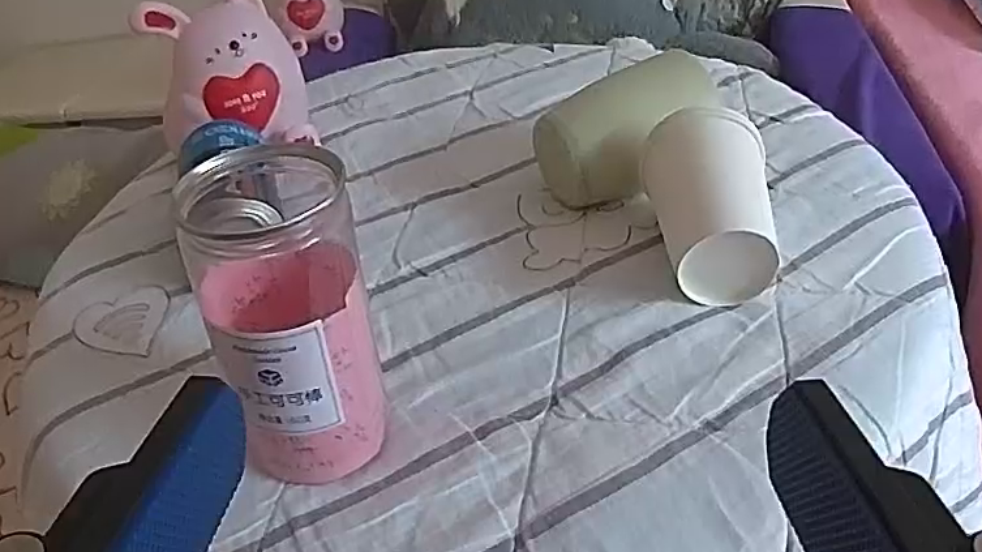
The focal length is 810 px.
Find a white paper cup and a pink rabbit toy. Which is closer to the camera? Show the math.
White paper cup: pixel (702, 161), depth: about 41.1 cm
Pink rabbit toy: pixel (231, 67), depth: about 55.5 cm
Compare the depths: 41.1 < 55.5
Closer: white paper cup
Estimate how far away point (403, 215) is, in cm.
50.8
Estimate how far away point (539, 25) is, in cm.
116.0
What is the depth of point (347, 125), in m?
0.626
